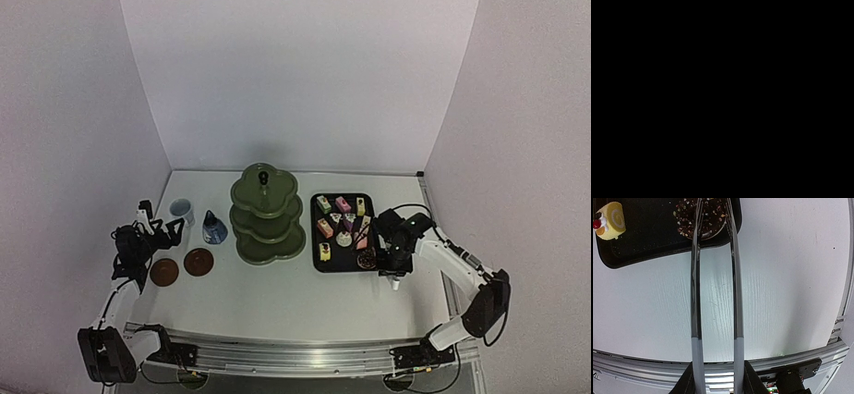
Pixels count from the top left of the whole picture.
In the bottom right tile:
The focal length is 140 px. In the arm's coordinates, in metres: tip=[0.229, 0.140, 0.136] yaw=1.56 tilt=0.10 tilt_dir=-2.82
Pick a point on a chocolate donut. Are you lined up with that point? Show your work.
Chocolate donut: pixel (711, 218)
Where the gripper would land: (722, 296)
Offset right in the picture ≈ -0.010 m
Offset up in the picture ≈ 0.116 m
Picture right, in the arm's axes = (cos(yaw), sin(yaw)) = (cos(1.56), sin(1.56)) = (0.011, 1.000)
Picture up, in the arm's axes = (-sin(yaw), cos(yaw)) = (-1.000, 0.011)
Move = offset right * picture right + offset up * picture up = -0.010 * (0.011, 1.000) + 0.116 * (-1.000, 0.011) = (-0.116, -0.009) m
New position = tip + move = (0.229, 0.140) + (-0.116, -0.009) = (0.113, 0.131) m
Length of the move = sqrt((-0.116)^2 + (-0.009)^2) = 0.116 m
Lined up (within 0.02 m)? 0.116 >= 0.02, so no
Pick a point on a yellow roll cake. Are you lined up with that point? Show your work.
Yellow roll cake: pixel (611, 222)
Where the gripper would land: (722, 296)
Offset right in the picture ≈ -0.159 m
Offset up in the picture ≈ 0.135 m
Picture right, in the arm's axes = (cos(yaw), sin(yaw)) = (cos(1.56), sin(1.56)) = (0.011, 1.000)
Picture up, in the arm's axes = (-sin(yaw), cos(yaw)) = (-1.000, 0.011)
Move = offset right * picture right + offset up * picture up = -0.159 * (0.011, 1.000) + 0.135 * (-1.000, 0.011) = (-0.137, -0.158) m
New position = tip + move = (0.229, 0.140) + (-0.137, -0.158) = (0.092, -0.018) m
Length of the move = sqrt((-0.137)^2 + (-0.158)^2) = 0.209 m
Lined up (within 0.02 m)? 0.209 >= 0.02, so no
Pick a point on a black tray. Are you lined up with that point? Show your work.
Black tray: pixel (654, 243)
Where the gripper would land: (722, 296)
Offset right in the picture ≈ -0.104 m
Offset up in the picture ≈ 0.092 m
Picture right, in the arm's axes = (cos(yaw), sin(yaw)) = (cos(1.56), sin(1.56)) = (0.011, 1.000)
Picture up, in the arm's axes = (-sin(yaw), cos(yaw)) = (-1.000, 0.011)
Move = offset right * picture right + offset up * picture up = -0.104 * (0.011, 1.000) + 0.092 * (-1.000, 0.011) = (-0.093, -0.103) m
New position = tip + move = (0.229, 0.140) + (-0.093, -0.103) = (0.136, 0.037) m
Length of the move = sqrt((-0.093)^2 + (-0.103)^2) = 0.139 m
Lined up (within 0.02 m)? 0.139 >= 0.02, so no
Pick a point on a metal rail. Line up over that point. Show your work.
Metal rail: pixel (716, 370)
Where the gripper would land: (722, 296)
Offset right in the picture ≈ -0.016 m
Offset up in the picture ≈ -0.175 m
Picture right, in the arm's axes = (cos(yaw), sin(yaw)) = (cos(1.56), sin(1.56)) = (0.011, 1.000)
Picture up, in the arm's axes = (-sin(yaw), cos(yaw)) = (-1.000, 0.011)
Move = offset right * picture right + offset up * picture up = -0.016 * (0.011, 1.000) + (-0.175) * (-1.000, 0.011) = (0.175, -0.018) m
New position = tip + move = (0.229, 0.140) + (0.175, -0.018) = (0.404, 0.122) m
Length of the move = sqrt(0.175^2 + (-0.018)^2) = 0.176 m
Lined up already (within 0.02 m)? 0.176 >= 0.02, so no
